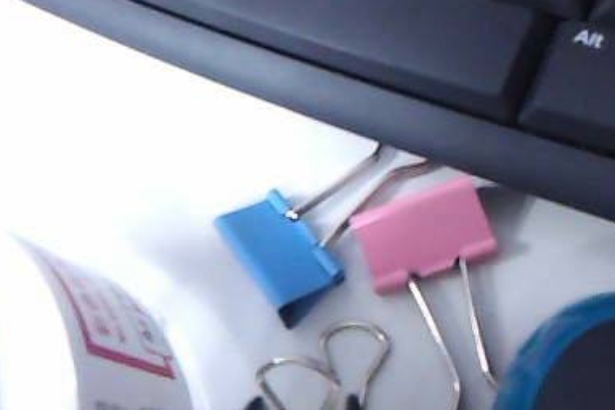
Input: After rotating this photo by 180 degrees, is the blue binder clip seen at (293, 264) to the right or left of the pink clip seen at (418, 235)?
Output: right
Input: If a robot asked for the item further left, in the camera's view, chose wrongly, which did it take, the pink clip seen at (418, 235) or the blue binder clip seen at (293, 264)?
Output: the pink clip
